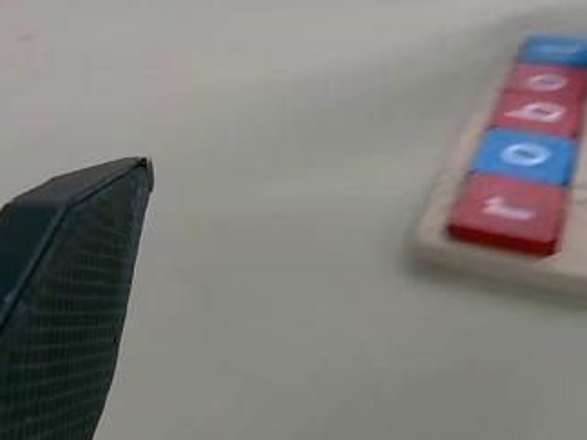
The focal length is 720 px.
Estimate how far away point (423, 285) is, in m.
0.191
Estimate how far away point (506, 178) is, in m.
0.212
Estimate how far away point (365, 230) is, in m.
0.212
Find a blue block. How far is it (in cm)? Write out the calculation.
Position in the image: (508, 153)
Edges: (479, 147), (573, 164)
Size in the image = sqrt((573 - 479)^2 + (164 - 147)^2) = 96 px
Physical size: about 2.9 cm
Distance = focal length * physical size / size in the image = 720 * 2.9 / 96 = 21.8 cm
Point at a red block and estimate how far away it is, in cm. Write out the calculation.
Position in the image: (499, 212)
Edges: (456, 203), (562, 224)
Size in the image = sqrt((562 - 456)^2 + (224 - 203)^2) = 108 px
Physical size: about 2.9 cm
Distance = focal length * physical size / size in the image = 720 * 2.9 / 108 = 19.3 cm
